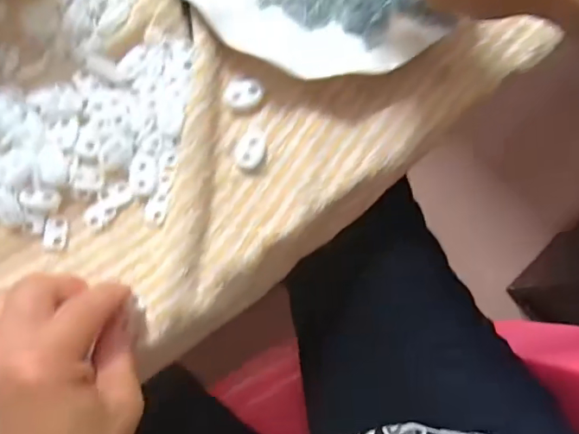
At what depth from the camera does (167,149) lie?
297 mm

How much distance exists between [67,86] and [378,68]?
181mm

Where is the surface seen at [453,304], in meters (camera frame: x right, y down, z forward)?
(0.137, 0.074, 0.421)

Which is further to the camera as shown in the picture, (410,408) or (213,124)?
(410,408)

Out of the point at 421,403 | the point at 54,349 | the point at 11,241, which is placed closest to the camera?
the point at 54,349

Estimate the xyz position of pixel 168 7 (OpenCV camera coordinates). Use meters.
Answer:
(-0.071, -0.122, 0.300)

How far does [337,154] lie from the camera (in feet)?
1.00

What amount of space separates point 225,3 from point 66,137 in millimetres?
122

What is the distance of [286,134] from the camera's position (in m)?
0.30

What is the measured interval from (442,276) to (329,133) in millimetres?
190

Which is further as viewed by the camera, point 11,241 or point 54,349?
point 11,241

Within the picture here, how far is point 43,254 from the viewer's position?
28.5 centimetres

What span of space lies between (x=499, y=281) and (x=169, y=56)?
688 mm

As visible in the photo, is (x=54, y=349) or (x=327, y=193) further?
(x=327, y=193)

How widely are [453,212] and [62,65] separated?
2.267ft

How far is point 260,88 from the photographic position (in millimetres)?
304

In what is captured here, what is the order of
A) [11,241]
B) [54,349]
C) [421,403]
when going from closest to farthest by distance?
[54,349], [11,241], [421,403]

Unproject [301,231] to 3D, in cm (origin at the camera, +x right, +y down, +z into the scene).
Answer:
(0.7, 0.9, 30.7)

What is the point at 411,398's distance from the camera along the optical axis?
0.42m

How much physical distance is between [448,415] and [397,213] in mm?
172

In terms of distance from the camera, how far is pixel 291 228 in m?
0.30

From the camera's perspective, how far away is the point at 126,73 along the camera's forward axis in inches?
12.01

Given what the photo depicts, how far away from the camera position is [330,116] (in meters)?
0.31
